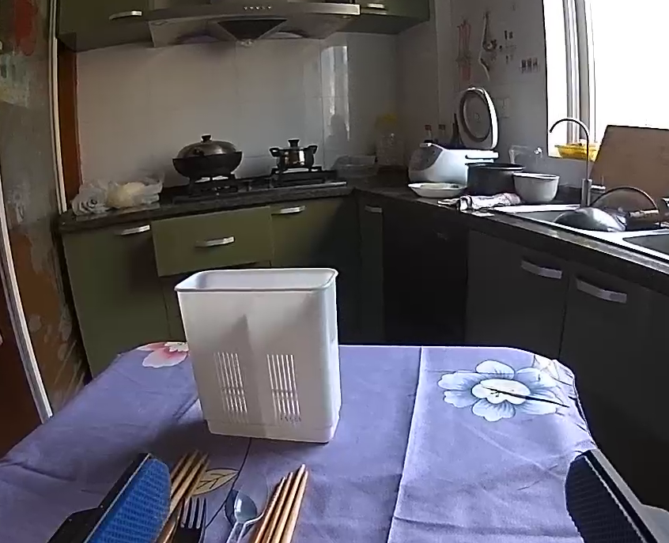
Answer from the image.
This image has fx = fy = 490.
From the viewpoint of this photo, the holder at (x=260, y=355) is 43 centimeters away.
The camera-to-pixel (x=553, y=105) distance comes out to 167 centimeters.
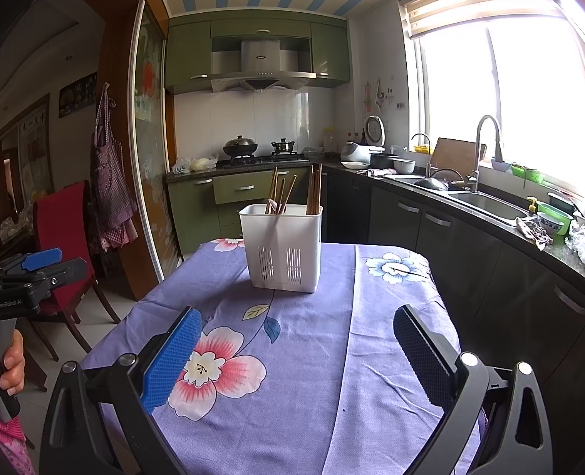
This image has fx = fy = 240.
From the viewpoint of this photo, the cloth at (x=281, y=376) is 28 centimeters away.
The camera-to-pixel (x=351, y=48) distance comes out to 177 centimeters.
